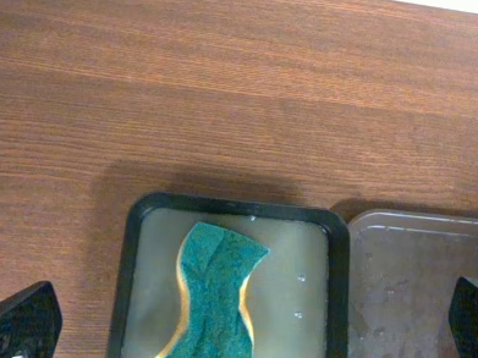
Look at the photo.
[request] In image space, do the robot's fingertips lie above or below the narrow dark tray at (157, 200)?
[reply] Below
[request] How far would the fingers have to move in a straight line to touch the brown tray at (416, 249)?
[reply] Roughly 34 cm
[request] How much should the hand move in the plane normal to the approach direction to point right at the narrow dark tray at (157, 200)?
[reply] 9 cm to the left / 11 cm down
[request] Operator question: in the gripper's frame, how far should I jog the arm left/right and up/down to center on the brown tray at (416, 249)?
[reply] 16 cm to the right / 18 cm down
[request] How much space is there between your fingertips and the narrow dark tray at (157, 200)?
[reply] Roughly 27 cm
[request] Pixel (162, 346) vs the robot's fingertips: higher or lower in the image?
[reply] Lower
